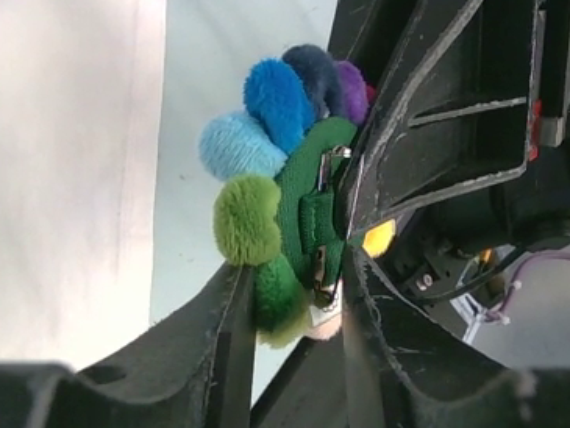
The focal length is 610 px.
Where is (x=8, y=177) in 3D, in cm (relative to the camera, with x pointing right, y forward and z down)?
(-14.4, 32.3, -1.9)

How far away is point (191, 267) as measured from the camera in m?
0.381

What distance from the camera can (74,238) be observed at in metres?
0.337

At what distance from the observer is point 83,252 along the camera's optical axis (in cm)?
33.9

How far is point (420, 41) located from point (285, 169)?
2.25 inches

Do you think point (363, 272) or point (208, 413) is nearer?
point (208, 413)

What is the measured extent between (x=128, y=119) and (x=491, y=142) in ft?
0.819

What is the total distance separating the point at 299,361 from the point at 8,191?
0.211m

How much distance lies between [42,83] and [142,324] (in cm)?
14.8

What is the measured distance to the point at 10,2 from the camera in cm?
34.7

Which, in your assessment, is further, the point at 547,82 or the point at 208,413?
the point at 547,82

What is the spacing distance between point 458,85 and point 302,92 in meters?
0.067

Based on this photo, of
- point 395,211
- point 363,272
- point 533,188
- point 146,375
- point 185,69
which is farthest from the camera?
point 533,188

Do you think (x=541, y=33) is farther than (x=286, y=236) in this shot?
Yes

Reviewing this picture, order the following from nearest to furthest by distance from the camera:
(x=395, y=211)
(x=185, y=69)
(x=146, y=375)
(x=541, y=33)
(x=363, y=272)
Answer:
(x=146, y=375), (x=363, y=272), (x=395, y=211), (x=541, y=33), (x=185, y=69)

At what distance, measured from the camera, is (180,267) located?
14.81 inches

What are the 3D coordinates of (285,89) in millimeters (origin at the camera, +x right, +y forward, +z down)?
(0, 134, -27)

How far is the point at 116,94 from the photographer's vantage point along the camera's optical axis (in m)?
0.378

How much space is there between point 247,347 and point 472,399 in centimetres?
8.5

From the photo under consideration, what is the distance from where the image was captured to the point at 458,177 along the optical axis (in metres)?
0.185

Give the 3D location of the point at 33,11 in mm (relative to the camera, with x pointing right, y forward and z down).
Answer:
(-147, 355, -118)

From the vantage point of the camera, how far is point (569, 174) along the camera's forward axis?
1.460 ft

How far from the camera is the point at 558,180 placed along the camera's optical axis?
449 mm
